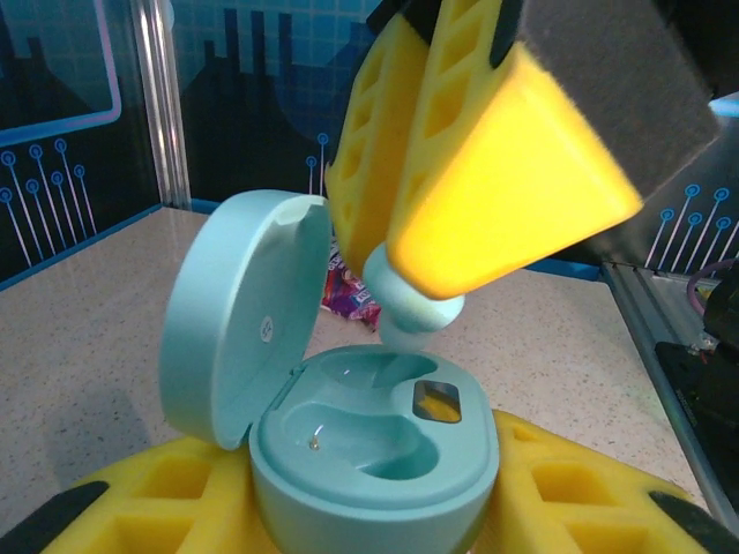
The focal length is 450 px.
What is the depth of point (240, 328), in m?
0.069
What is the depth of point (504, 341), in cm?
49.0
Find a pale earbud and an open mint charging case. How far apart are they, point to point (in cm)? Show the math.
Pale earbud: at (410, 311), depth ≈ 8.1 cm
Open mint charging case: at (370, 462), depth ≈ 6.8 cm
Difference across the image ≈ 2.3 cm
Depth difference = 8.1 - 6.8 = 1.3 cm
Straight-line distance = √(difference across the image² + depth difference²) = √(2.3² + 1.3²) = 2.6 cm
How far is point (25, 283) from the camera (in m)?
0.521
